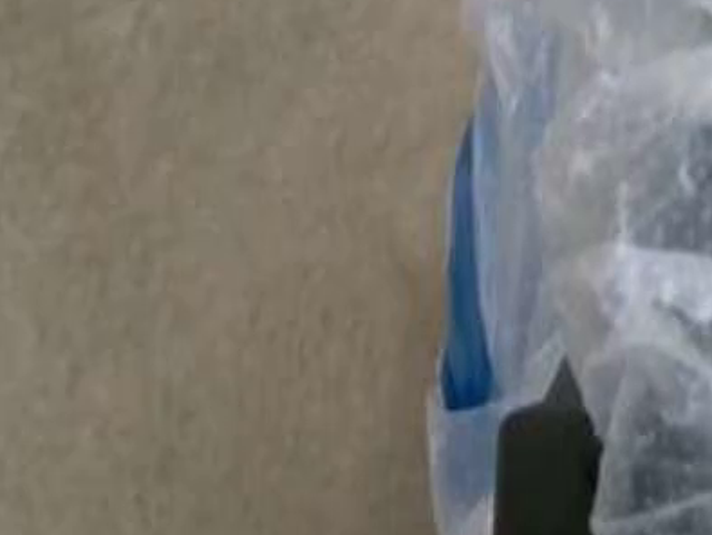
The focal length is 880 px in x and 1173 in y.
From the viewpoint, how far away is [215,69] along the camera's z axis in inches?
16.47

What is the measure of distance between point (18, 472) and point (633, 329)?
33.5cm

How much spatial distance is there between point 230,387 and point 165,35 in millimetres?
120

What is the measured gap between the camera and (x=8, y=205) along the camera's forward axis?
1.314 feet

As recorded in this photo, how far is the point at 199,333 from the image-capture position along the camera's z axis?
39.8 cm

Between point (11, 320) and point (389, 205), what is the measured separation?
6.31 inches

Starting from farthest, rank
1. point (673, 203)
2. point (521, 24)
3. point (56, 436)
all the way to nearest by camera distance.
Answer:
point (56, 436), point (521, 24), point (673, 203)

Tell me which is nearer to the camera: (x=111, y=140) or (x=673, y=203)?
(x=673, y=203)

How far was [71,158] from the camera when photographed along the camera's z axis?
1.332ft

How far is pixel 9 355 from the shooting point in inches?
15.38

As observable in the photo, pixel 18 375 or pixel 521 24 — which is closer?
pixel 521 24

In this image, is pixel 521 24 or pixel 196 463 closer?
pixel 521 24

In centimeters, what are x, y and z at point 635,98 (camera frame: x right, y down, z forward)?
(3.4, -1.6, 10.5)

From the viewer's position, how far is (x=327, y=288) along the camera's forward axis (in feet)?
1.34

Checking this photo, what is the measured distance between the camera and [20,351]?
39.1cm

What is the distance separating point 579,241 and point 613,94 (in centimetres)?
1.4

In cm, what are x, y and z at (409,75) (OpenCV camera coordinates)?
(2.7, -6.7, 42.8)

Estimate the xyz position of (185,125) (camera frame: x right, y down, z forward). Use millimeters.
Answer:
(-71, -45, 412)

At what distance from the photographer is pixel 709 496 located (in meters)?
0.09

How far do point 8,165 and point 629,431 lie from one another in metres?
0.35

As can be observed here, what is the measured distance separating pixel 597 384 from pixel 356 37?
0.34 m

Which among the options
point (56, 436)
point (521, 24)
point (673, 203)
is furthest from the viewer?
point (56, 436)

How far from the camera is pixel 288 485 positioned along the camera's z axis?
0.39m
